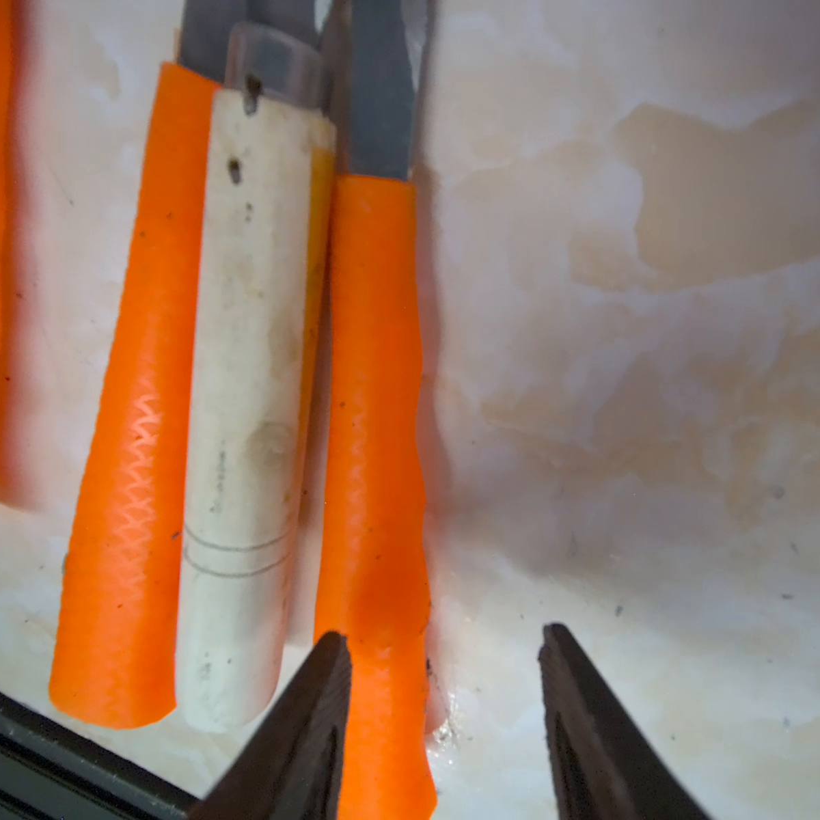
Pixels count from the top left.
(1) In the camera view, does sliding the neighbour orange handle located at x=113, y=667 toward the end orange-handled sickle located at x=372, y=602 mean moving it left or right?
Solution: right
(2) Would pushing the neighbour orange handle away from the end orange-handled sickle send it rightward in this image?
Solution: no
